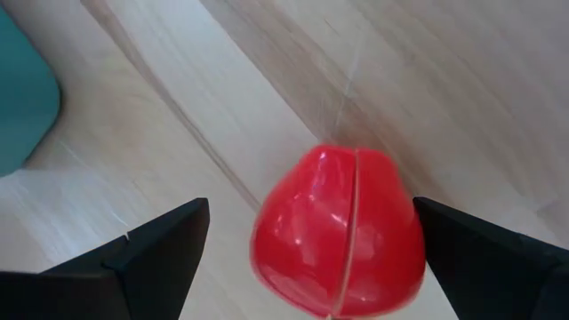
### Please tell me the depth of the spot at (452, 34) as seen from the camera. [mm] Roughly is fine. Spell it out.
one hundred five millimetres

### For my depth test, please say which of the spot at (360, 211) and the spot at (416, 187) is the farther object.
the spot at (416, 187)

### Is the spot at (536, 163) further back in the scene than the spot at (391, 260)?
yes

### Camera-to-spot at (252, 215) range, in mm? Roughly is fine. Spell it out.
one hundred forty millimetres

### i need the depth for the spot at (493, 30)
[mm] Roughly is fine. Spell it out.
one hundred one millimetres

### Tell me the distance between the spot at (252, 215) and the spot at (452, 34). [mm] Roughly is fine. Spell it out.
one hundred twelve millimetres

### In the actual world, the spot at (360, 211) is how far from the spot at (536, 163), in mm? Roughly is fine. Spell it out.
seventy-seven millimetres

